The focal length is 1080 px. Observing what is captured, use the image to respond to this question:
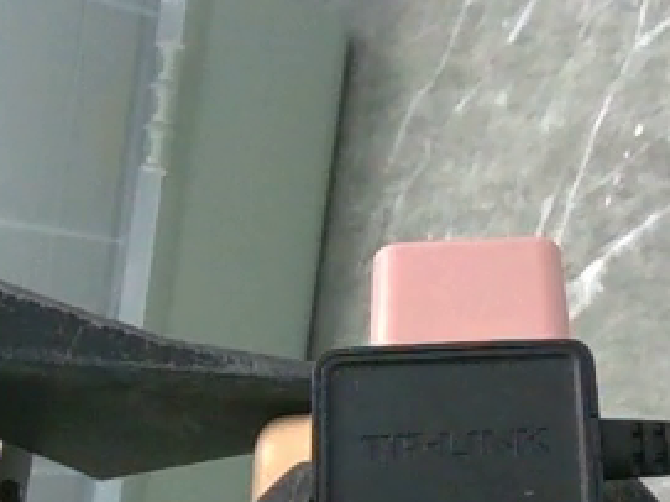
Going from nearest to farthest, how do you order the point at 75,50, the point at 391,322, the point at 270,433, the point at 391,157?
the point at 270,433 < the point at 391,322 < the point at 75,50 < the point at 391,157

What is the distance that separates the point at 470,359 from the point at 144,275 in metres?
0.41

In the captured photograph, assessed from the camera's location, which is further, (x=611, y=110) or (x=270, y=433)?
(x=611, y=110)

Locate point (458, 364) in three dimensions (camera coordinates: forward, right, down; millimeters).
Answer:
(129, 15, 14)

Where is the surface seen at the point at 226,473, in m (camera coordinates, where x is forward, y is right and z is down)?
(0.563, -0.055, 0.115)

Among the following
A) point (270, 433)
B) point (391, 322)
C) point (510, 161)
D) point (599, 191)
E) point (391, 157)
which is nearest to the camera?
point (270, 433)

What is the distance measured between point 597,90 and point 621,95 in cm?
1.6

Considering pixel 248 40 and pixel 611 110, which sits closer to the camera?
pixel 611 110

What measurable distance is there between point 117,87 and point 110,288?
0.307 ft

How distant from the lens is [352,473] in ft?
0.41

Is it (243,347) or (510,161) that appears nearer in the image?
(510,161)

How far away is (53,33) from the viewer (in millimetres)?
524

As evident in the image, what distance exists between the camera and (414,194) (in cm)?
53.9

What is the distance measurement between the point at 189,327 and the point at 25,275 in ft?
0.25

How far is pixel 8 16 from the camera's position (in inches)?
20.32

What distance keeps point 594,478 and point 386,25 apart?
0.49m

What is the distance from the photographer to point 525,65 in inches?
18.86

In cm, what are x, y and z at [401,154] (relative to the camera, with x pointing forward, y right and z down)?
(55.4, 3.5, -4.8)

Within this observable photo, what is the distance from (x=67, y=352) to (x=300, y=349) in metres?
0.41

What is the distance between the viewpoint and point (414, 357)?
5.12 inches

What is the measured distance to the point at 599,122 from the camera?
1.413ft

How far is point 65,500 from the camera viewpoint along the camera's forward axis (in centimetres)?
52.2

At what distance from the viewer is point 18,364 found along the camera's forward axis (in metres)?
0.18
